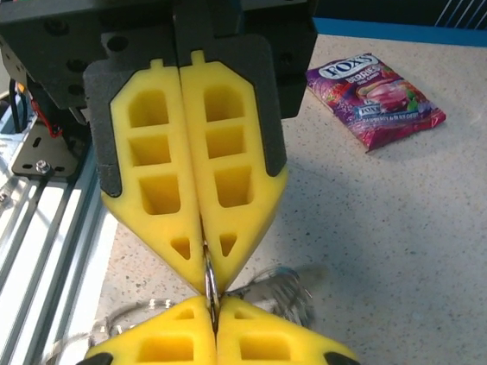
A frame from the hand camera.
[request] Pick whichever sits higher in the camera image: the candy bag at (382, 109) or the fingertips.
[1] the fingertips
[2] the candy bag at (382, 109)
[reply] 2
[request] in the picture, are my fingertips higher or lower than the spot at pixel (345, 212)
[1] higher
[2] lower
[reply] 2
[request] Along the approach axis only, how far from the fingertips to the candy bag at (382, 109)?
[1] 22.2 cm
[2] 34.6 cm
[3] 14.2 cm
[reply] 2
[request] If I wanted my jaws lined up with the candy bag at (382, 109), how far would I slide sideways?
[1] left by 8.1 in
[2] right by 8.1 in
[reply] 2
